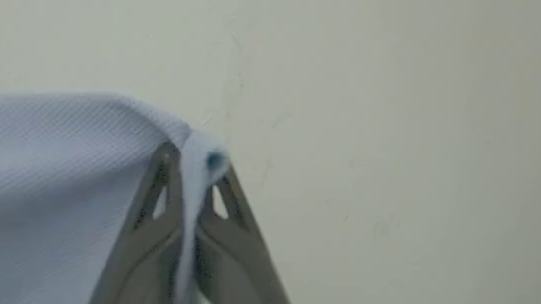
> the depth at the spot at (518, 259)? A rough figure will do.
370 millimetres
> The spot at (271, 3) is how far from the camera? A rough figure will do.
272 millimetres
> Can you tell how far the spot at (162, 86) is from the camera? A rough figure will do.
270 millimetres
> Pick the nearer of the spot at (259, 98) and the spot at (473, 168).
the spot at (259, 98)
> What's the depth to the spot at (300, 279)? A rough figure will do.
329 millimetres
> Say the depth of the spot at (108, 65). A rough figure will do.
258 millimetres
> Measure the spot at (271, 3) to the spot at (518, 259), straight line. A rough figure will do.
246 millimetres
